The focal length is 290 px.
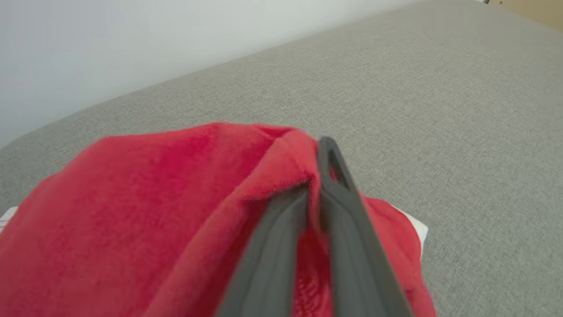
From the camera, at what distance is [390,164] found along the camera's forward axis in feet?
0.79

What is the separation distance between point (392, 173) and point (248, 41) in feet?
0.94

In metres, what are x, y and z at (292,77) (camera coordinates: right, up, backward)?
(0.013, 0.089, -0.317)

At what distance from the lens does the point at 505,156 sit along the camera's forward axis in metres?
0.26

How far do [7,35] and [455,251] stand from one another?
0.41m

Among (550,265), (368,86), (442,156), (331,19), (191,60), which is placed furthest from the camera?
(331,19)

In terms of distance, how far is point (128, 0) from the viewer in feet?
1.00

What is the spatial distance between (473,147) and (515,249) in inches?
3.84

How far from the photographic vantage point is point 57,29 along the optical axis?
0.28 m

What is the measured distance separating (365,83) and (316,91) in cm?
6.1

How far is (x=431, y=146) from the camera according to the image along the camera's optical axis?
25.8 cm

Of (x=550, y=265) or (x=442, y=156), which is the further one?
(x=442, y=156)

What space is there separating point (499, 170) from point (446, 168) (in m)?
0.05

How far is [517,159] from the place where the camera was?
254 mm

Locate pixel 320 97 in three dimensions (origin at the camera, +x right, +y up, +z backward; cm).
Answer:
(4.0, 6.2, -29.4)

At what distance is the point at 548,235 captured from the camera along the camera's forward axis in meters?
0.21

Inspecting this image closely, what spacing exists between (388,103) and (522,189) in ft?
0.45

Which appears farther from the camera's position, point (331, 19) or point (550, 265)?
point (331, 19)

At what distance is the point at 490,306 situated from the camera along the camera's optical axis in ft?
0.57

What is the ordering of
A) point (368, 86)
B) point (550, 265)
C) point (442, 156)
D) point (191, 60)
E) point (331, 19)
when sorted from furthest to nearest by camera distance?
point (331, 19), point (191, 60), point (368, 86), point (442, 156), point (550, 265)

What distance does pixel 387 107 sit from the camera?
0.29 m

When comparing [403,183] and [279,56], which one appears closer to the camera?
[403,183]

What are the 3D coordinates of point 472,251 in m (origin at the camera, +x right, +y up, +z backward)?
(0.131, -0.064, -0.197)
